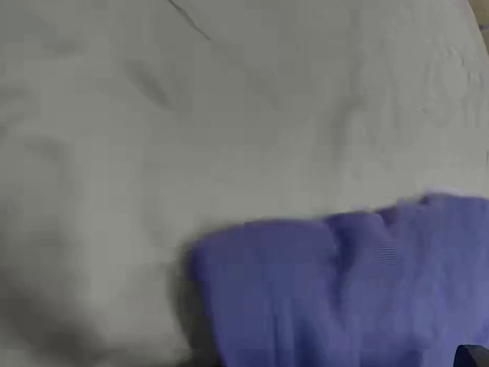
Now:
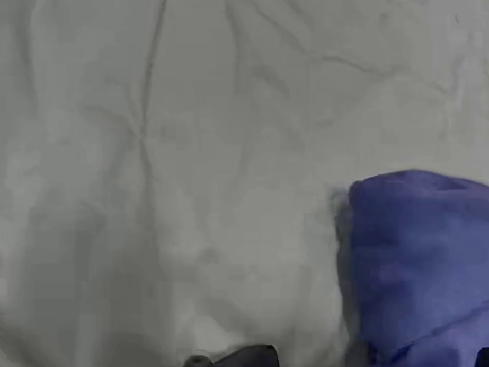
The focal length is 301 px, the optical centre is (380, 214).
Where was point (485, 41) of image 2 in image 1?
[466, 73]
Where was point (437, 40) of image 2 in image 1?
[444, 80]
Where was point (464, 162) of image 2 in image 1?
[457, 178]
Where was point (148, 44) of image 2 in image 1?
[329, 79]
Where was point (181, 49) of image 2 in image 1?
[344, 88]
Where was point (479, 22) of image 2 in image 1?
[463, 54]
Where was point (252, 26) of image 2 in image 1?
[370, 74]
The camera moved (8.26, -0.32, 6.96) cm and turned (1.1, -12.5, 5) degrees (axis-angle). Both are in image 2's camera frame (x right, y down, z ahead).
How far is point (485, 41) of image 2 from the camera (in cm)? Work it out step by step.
In image 1: (466, 73)
Lens distortion: too large to triangulate
Depth by eye ≈ 39.6 cm
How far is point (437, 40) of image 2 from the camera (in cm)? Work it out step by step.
In image 1: (444, 80)
Lens distortion: too large to triangulate
Depth by eye ≈ 25.1 cm
